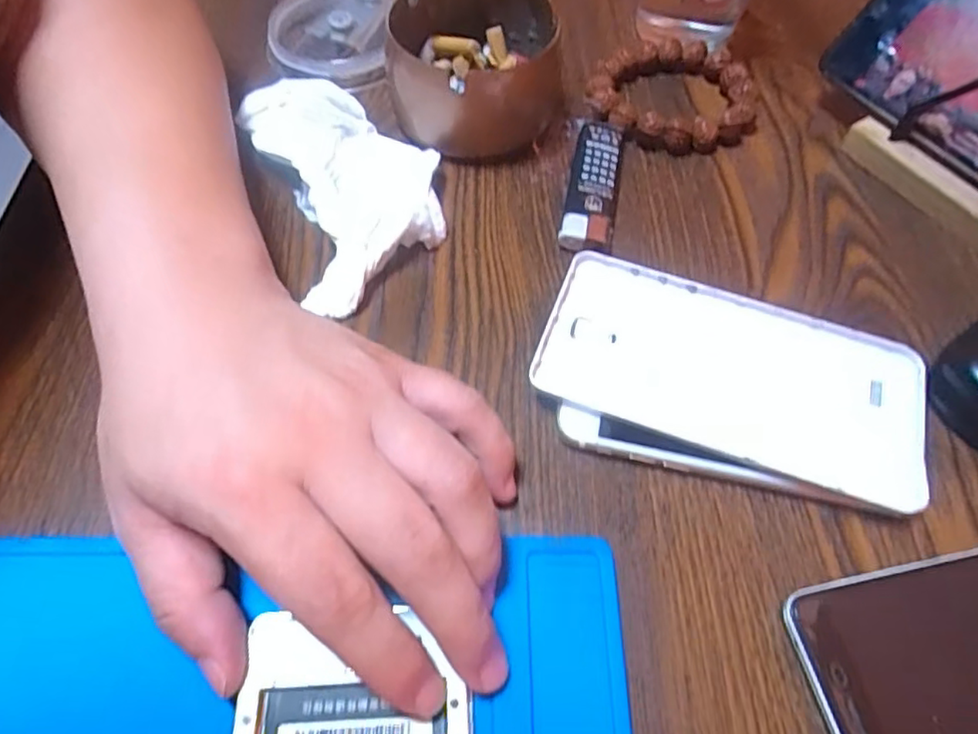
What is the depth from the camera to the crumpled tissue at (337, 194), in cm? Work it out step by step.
Edge pixels: (270, 84), (351, 315)
True size parallel to the image plane ≈ 11.7 cm
Size in the image = sqrt((351 - 270)^2 + (315 - 84)^2) = 245 px
Focal length ≈ 620 px
Distance = focal length * true size / size in the image = 620 * 11.7 / 245 = 29.6 cm
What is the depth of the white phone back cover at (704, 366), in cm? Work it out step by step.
Edge pixels: (548, 316), (925, 444)
True size parallel to the image plane ≈ 15.8 cm
Size in the image = sqrt((925 - 548)^2 + (444 - 316)^2) = 398 px
Distance = focal length * true size / size in the image = 620 * 15.8 / 398 = 24.6 cm
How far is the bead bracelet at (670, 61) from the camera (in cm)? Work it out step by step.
Edge pixels: (585, 99), (757, 99)
True size parallel to the image plane ≈ 9.3 cm
Size in the image = 757 - 585 = 172 px
Distance = focal length * true size / size in the image = 620 * 9.3 / 172 = 33.5 cm
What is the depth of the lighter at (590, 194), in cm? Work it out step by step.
Edge pixels: (603, 123), (580, 250)
True size parallel to the image plane ≈ 6.3 cm
Size in the image = sqrt((603 - 580)^2 + (250 - 123)^2) = 129 px
Distance = focal length * true size / size in the image = 620 * 6.3 / 129 = 30.3 cm
